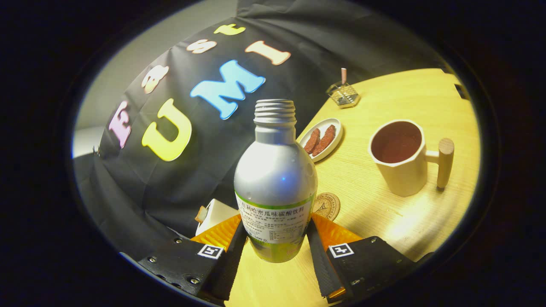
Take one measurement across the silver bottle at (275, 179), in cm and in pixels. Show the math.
True span ≈ 5.9 cm
Edge pixels: (235, 171), (316, 189)
Span in the image = √((316 − 235)² + (189 − 171)²) = 83 px
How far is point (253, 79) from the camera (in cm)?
66.1
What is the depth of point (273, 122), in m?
0.084
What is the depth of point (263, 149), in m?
0.090
